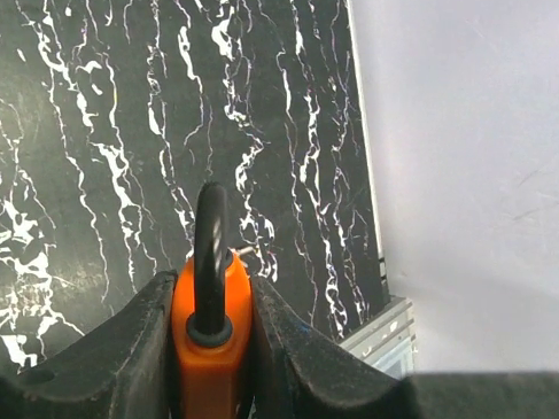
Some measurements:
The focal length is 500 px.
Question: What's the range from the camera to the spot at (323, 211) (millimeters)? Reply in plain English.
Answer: The spot at (323, 211) lies at roughly 671 millimeters from the camera.

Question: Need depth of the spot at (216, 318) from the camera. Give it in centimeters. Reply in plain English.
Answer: From where the picture was taken, the spot at (216, 318) is about 11.1 centimeters away.

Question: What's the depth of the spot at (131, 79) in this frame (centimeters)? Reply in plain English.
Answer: The spot at (131, 79) has a depth from the camera of 45.7 centimeters.

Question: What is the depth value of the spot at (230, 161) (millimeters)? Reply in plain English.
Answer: The distance between the lens and the spot at (230, 161) is 549 millimeters.

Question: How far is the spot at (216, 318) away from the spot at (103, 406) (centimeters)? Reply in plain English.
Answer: The real-world distance between the spot at (216, 318) and the spot at (103, 406) is approximately 5.8 centimeters.

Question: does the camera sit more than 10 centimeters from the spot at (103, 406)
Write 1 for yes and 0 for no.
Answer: 0

